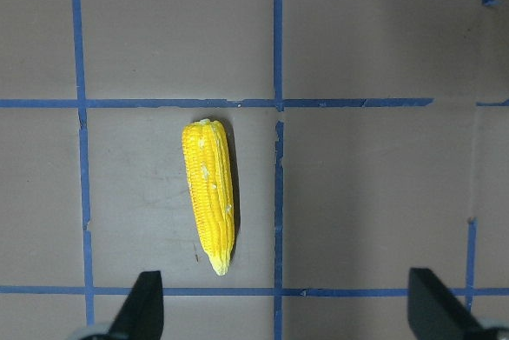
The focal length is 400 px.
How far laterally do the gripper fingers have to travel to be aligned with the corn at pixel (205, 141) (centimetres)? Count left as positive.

6.5

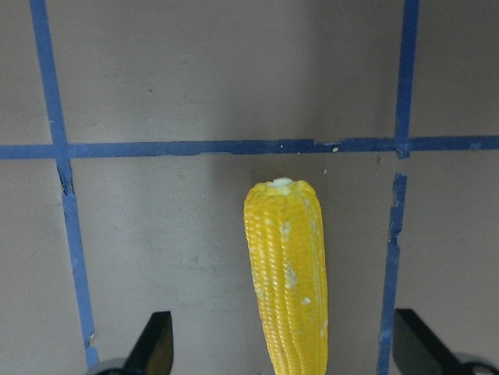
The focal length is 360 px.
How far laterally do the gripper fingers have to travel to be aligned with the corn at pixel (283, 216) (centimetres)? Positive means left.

-0.7

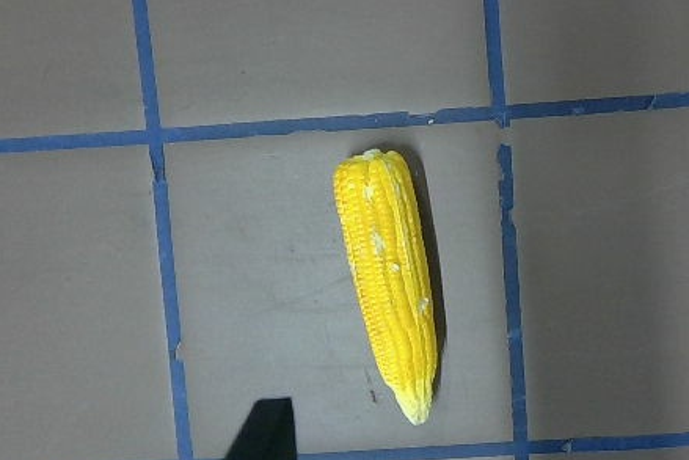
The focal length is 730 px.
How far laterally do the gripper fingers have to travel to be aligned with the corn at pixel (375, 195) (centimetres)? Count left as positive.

6.4

